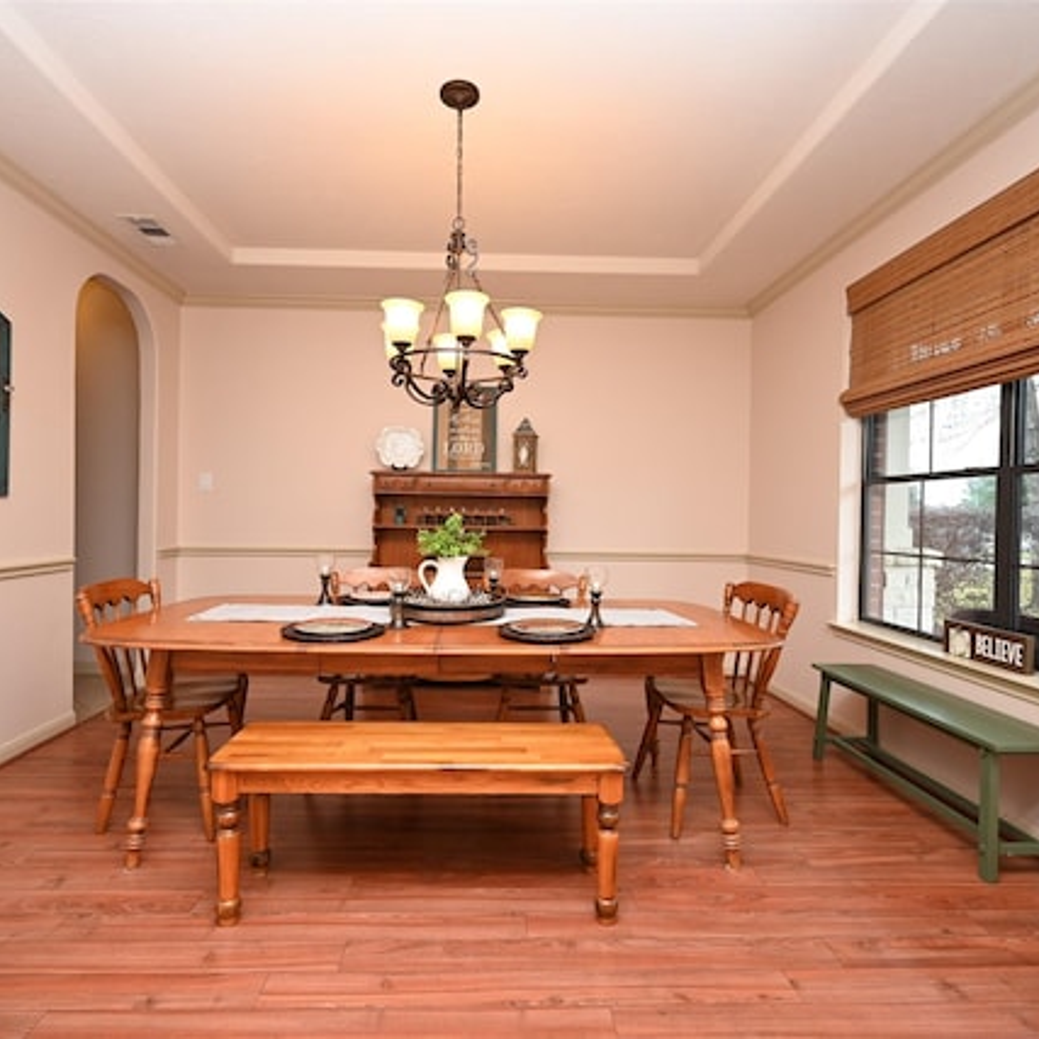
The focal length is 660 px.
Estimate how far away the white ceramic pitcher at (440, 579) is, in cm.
255.3
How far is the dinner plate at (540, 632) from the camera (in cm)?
216.6
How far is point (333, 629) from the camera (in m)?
2.15
